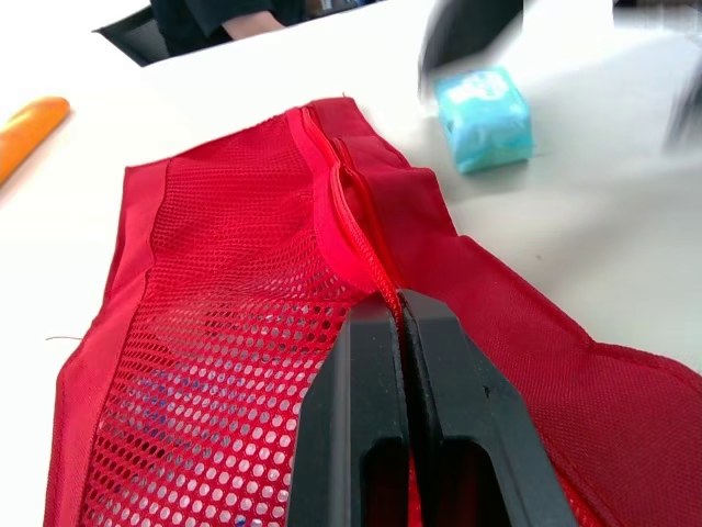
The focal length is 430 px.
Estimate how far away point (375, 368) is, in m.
0.066
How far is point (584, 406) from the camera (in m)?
0.124
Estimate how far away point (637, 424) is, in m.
0.119
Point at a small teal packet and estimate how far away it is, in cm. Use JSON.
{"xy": [486, 118], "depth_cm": 21.6}
